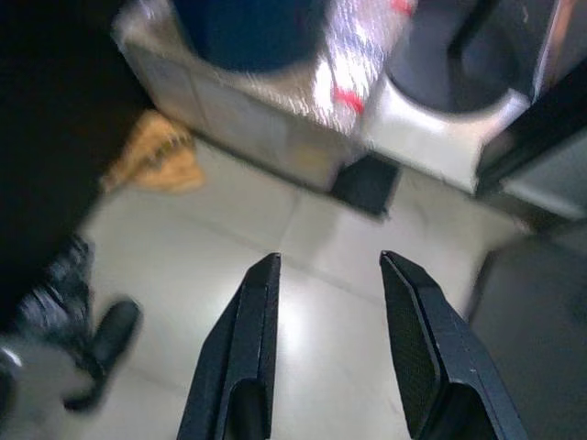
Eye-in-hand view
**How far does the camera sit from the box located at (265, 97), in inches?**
around 21 in

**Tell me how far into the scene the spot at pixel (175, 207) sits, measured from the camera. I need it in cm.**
around 74 cm

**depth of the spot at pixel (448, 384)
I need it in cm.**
around 7 cm

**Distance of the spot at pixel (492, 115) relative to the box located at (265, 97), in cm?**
around 58 cm

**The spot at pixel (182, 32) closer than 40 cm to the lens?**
nope

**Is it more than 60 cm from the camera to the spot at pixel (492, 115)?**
yep

